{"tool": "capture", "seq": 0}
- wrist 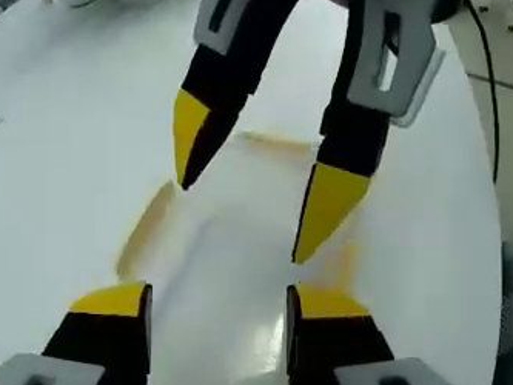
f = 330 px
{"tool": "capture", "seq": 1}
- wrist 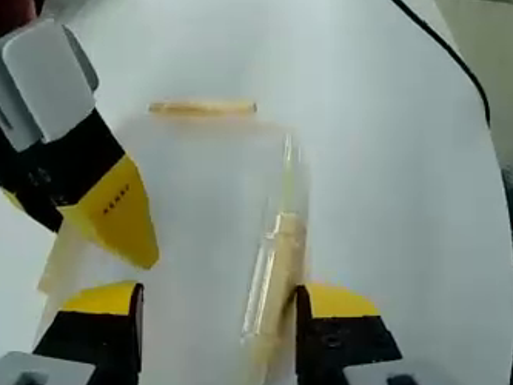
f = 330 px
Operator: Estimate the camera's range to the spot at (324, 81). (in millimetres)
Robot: 259 millimeters.
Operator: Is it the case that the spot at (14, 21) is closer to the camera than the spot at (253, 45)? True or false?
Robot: True.
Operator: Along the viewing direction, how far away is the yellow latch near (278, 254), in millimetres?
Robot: 130 millimeters.
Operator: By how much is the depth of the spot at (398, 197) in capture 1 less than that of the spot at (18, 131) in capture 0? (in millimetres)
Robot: 132 millimeters.
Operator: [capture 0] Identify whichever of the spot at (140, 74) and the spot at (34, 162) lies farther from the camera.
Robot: The spot at (140, 74).
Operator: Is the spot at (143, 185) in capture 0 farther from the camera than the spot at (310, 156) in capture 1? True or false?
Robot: True.
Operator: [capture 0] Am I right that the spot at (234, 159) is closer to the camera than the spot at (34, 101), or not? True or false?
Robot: True.
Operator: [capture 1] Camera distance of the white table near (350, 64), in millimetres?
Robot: 262 millimeters.
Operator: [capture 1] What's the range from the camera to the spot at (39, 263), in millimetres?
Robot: 229 millimeters.
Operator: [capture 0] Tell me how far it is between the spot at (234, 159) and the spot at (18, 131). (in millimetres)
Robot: 294 millimeters.
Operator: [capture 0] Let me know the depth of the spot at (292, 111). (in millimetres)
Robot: 329 millimeters.
